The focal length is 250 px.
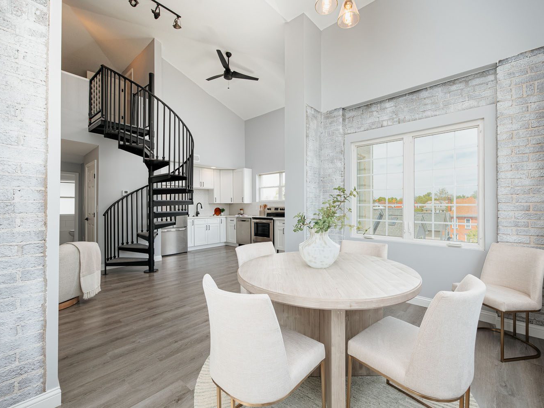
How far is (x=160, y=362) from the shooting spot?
1.93m

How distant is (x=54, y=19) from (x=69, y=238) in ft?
22.8

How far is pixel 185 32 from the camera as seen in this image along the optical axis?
4.97 metres

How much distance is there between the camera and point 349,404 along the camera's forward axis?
4.51 feet

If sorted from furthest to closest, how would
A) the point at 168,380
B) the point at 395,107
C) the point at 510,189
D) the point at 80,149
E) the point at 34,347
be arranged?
the point at 80,149
the point at 395,107
the point at 510,189
the point at 168,380
the point at 34,347

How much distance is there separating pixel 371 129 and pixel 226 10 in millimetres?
3064

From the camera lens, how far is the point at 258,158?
286 inches

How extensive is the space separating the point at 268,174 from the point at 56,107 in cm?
575

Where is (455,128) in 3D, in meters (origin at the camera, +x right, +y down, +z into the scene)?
(2.07, -0.85, 2.73)

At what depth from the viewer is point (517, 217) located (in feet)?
7.35

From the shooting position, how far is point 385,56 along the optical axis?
10.3 ft

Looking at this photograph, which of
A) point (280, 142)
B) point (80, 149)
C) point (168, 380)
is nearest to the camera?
point (168, 380)

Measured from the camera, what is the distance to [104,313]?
285 centimetres

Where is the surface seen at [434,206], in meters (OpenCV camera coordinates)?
(1.94, 0.03, 2.89)

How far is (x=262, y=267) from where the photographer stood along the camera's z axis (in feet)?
5.80

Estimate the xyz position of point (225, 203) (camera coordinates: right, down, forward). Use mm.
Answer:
(-1427, -9, 7917)

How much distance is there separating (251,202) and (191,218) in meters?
1.78

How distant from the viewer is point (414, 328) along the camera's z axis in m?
1.44

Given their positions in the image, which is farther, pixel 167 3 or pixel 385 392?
pixel 167 3

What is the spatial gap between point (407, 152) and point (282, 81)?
3.67 m

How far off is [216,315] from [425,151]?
307 cm

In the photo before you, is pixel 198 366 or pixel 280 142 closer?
pixel 198 366

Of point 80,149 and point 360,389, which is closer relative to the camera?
point 360,389
